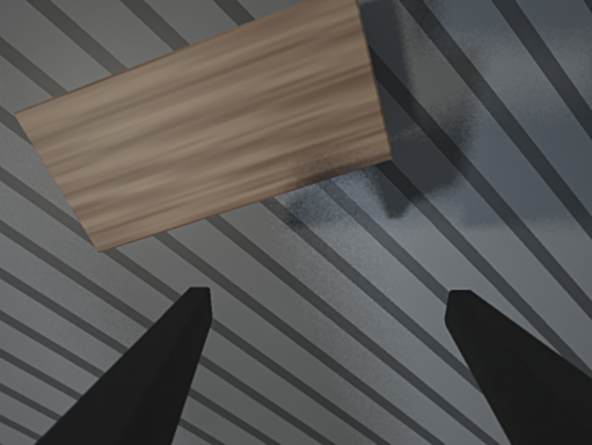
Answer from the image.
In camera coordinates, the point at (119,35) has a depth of thirteen centimetres.
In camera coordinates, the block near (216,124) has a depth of ten centimetres.
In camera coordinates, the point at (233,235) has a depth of sixteen centimetres.
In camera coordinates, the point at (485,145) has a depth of fifteen centimetres.
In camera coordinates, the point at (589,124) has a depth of fourteen centimetres.
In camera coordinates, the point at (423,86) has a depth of fourteen centimetres.
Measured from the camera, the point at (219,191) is eleven centimetres away.
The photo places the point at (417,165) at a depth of fifteen centimetres.
